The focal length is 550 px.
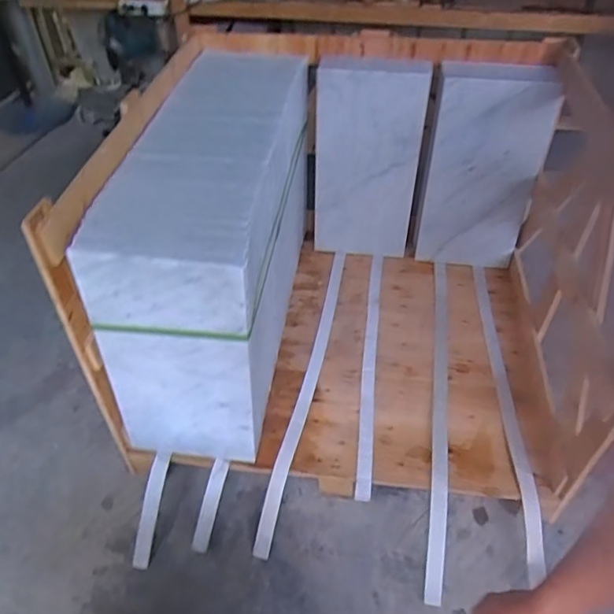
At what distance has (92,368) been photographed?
1.174 meters

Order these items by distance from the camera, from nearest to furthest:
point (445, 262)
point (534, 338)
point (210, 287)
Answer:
point (210, 287), point (534, 338), point (445, 262)

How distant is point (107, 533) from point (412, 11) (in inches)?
95.12

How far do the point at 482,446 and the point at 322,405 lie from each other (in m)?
0.421

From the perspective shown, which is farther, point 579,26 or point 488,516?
point 579,26

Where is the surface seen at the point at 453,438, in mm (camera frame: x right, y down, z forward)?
(371, 335, 1394)

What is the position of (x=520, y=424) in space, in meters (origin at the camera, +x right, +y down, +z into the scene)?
(0.551, 0.303, 1.414)

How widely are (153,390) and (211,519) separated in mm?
383

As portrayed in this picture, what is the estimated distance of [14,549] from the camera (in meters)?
1.325

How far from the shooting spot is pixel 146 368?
1.147 meters

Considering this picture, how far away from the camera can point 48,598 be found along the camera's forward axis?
1.246 meters

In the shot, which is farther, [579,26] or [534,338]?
[579,26]

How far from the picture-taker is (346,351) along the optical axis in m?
1.629

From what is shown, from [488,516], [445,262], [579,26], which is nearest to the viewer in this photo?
[488,516]

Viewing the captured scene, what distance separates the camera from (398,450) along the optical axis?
135.2 cm

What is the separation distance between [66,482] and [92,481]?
7.2 centimetres

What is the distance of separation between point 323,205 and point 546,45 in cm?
81.8

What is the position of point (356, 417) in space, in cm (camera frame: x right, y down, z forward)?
(12.9, 29.1, 144.2)

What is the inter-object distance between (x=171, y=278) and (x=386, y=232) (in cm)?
113.0

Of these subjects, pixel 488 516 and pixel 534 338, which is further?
pixel 534 338

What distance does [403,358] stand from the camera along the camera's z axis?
1.605 meters

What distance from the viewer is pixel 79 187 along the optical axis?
105.2cm

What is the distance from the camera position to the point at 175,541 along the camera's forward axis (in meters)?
1.306
